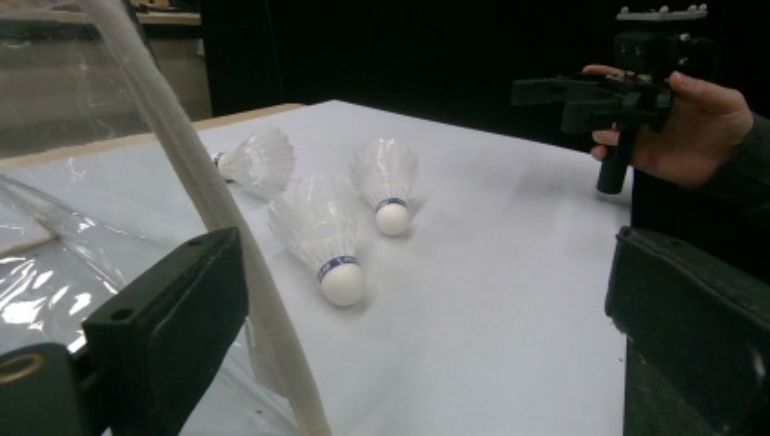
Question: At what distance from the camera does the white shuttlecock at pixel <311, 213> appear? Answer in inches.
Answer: 9.7 in

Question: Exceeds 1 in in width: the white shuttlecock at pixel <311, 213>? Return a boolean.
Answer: true

